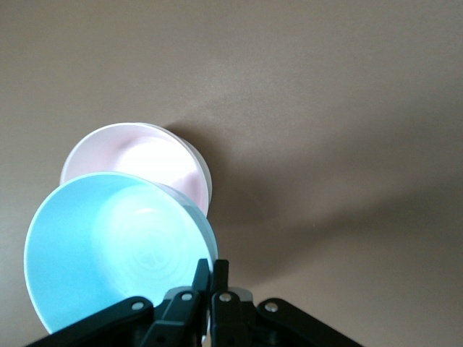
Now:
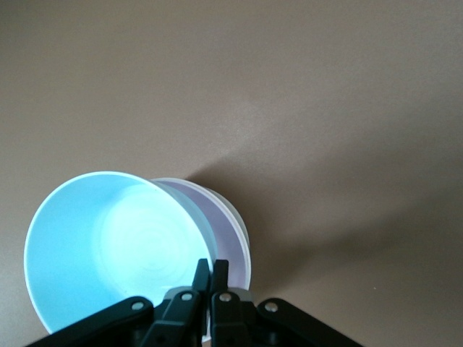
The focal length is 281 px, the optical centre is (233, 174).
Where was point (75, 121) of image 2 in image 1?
[57, 71]
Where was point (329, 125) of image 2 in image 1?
[284, 84]
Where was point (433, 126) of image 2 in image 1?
[369, 89]
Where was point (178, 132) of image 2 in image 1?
[153, 85]
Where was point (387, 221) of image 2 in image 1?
[326, 169]
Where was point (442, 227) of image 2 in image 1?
[369, 175]
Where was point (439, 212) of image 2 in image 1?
[368, 162]
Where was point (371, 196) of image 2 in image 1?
[315, 148]
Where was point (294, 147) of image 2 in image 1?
[254, 102]
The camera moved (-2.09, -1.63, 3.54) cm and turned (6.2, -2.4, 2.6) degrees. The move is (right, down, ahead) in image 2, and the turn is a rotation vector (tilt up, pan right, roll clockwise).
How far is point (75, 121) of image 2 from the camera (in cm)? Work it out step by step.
Match in image 1: (57, 71)
Lens distortion: small
Corrected for the turn = (57, 71) rotated by (-6.2, 2.4, -2.6) degrees = (74, 114)
Disparity in y = 114 - 121 = -7 px, too small to triangulate
Depth by eye ≈ 27.8 cm
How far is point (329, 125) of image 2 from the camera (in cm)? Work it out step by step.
Match in image 1: (284, 84)
Lens distortion: small
Corrected for the turn = (284, 84) rotated by (-6.2, 2.4, -2.6) degrees = (291, 114)
Disparity in x = 291 - 329 = -38 px
Pixels from centre = 291 - 233 = 58 px
Depth = (focal length * move right - pixels from centre * move ahead) / disparity = (281 * (-2.09) - 58 * 3.54) / (-38) = (-587.29 - 205.32) / (-38) = -792.61 / (-38) = 20.9 cm
